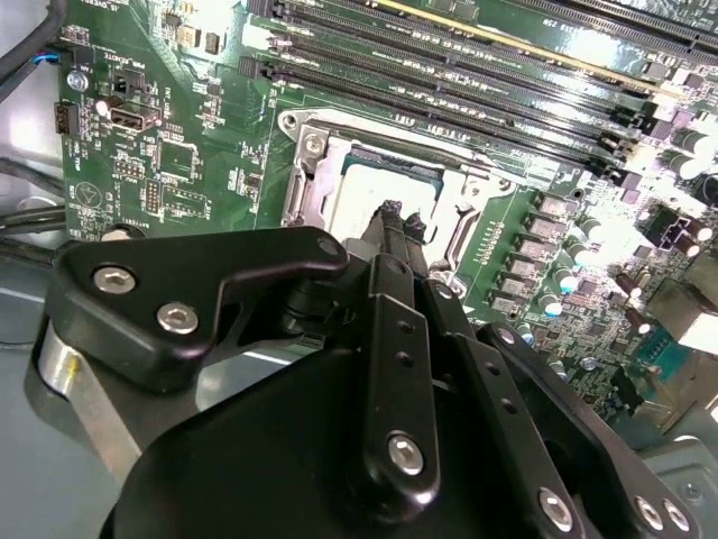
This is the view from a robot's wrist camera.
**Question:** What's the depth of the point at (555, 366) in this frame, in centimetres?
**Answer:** Estimated at 23.1 cm.

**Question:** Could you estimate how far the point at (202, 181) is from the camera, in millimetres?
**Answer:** It's about 198 mm away.

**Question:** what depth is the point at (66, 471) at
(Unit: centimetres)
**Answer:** About 16.2 cm from the camera.

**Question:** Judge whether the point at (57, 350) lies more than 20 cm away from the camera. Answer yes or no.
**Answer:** No.

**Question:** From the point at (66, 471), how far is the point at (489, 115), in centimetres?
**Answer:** Just about 20.9 cm.

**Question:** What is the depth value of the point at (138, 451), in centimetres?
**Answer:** 6.1 cm, roughly.

